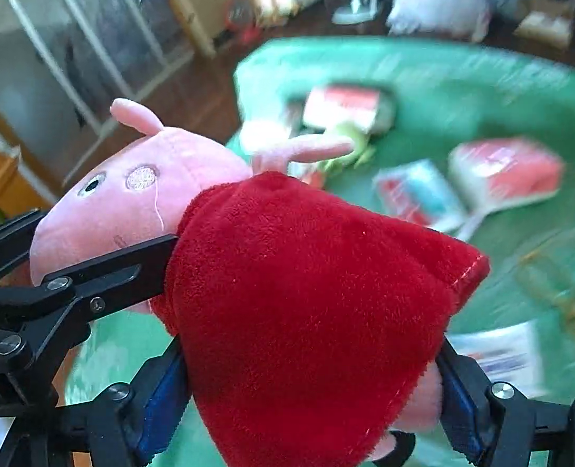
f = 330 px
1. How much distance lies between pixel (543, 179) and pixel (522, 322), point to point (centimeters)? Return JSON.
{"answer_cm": 17}
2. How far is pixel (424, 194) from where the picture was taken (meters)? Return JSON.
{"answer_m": 0.36}
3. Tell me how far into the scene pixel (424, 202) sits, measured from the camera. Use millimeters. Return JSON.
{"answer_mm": 350}
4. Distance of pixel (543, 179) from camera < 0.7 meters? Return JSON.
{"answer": true}
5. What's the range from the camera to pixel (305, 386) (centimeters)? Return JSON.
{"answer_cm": 7}
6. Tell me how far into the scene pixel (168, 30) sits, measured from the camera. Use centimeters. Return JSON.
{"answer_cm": 211}
